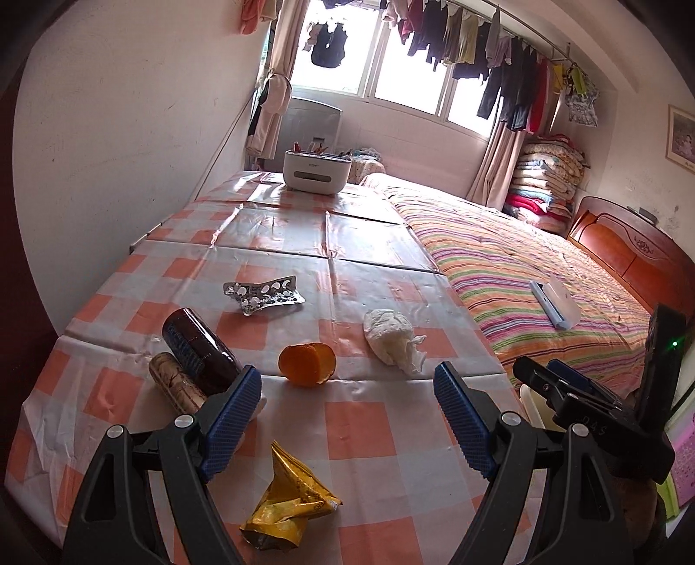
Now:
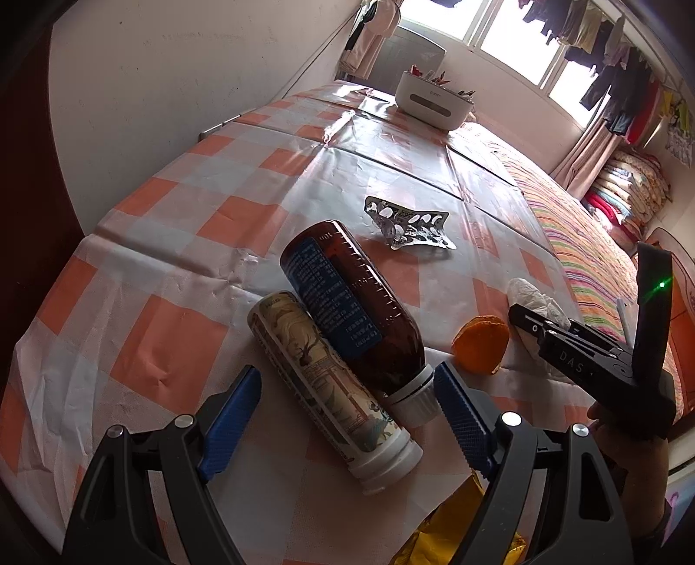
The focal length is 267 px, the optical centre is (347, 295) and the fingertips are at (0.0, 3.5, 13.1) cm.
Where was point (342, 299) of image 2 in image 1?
[185, 349]
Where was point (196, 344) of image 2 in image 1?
[127, 389]
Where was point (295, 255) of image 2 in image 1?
[166, 331]
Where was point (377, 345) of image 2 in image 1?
[203, 370]
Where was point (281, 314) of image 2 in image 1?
[161, 363]
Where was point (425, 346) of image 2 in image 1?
[263, 375]
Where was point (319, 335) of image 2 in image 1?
[180, 372]
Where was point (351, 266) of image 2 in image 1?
[190, 331]
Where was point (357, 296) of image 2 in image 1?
[192, 346]
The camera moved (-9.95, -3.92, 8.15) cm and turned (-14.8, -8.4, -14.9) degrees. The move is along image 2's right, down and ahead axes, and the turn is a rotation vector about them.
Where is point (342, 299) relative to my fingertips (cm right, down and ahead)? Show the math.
Match in image 1: (185, 349)
Lens distortion: too large to triangulate
Depth by eye ≈ 12.1 cm
Right of the camera = (x - centre x) · depth / focal length = (342 - 347) · 12.1 / 267 = -0.2 cm
Down from the camera = (y - centre y) · depth / focal length = (299 - 295) · 12.1 / 267 = 0.2 cm
Offset = (right, down, depth) - fingertips = (-0.2, 0.2, 12.1) - (0.0, 3.5, 13.1) = (-0.2, -3.3, -1.0) cm
If I closed now, would that point be between the fingertips? no
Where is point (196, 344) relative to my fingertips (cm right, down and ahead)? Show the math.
Match in image 1: (127, 389)
Lens distortion: too large to triangulate
Depth by eye ≈ 12.3 cm
Right of the camera ≈ -7.9 cm
Down from the camera ≈ 2.6 cm
Offset = (right, down, depth) - fingertips = (-7.9, 2.6, 12.3) - (0.0, 3.5, 13.1) = (-7.9, -0.9, -0.8) cm
If I closed now, would that point be between the fingertips? no
